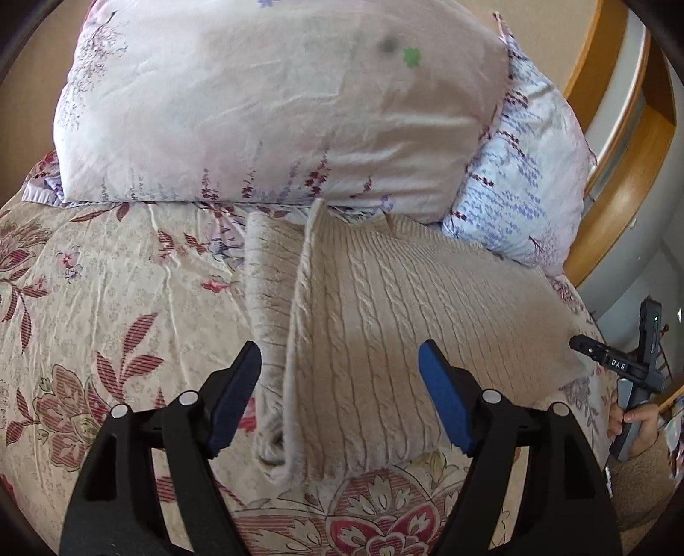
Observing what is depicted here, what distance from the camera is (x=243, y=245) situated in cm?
21.8

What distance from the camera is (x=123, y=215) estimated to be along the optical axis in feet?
0.612

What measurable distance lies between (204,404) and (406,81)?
0.898 ft

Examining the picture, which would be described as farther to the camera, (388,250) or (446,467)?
(388,250)

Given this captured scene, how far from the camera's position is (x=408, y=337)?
7.84 inches

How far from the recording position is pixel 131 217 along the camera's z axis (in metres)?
0.187

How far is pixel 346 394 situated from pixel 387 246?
175 millimetres

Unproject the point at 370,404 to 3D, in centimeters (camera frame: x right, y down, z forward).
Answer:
(1.8, 7.8, 15.0)

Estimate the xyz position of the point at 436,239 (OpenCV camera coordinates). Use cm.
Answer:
(13.3, -5.6, 34.5)

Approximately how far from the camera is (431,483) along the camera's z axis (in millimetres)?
132

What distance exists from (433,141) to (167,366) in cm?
32.1

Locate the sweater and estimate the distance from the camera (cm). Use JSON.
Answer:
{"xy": [384, 342], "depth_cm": 19.0}

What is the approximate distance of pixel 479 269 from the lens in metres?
0.335

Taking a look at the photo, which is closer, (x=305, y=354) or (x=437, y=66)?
(x=305, y=354)

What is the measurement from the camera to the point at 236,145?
0.596ft

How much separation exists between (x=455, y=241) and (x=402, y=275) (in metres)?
0.162

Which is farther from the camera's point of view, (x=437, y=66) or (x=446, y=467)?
(x=437, y=66)

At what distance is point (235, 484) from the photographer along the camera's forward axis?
10.2 centimetres
